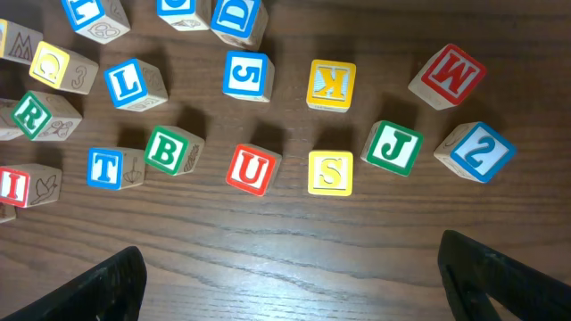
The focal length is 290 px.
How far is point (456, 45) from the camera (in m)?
0.210
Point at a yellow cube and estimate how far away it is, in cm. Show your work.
Location: (330, 177)
Edges: (330, 151), (330, 194)
Span in the image = 194 - 151 = 43 px
Actual span ≈ 3.0 cm
Depth = focal length · actual span / span in the image = 290 · 3.0 / 43 = 20.2 cm
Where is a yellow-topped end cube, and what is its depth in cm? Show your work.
Location: (50, 61)
Edges: (43, 82), (56, 46)
Span in the image = √((56 - 43)² + (82 - 46)²) = 38 px
Actual span ≈ 3.1 cm
Depth = focal length · actual span / span in the image = 290 · 3.1 / 38 = 23.7 cm
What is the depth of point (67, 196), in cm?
26.5
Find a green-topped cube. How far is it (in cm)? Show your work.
Location: (393, 144)
Edges: (368, 138), (416, 156)
Span in the image = √((416 - 368)² + (156 - 138)²) = 51 px
Actual span ≈ 3.3 cm
Depth = focal length · actual span / span in the image = 290 · 3.3 / 51 = 18.8 cm
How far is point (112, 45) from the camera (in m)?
0.250
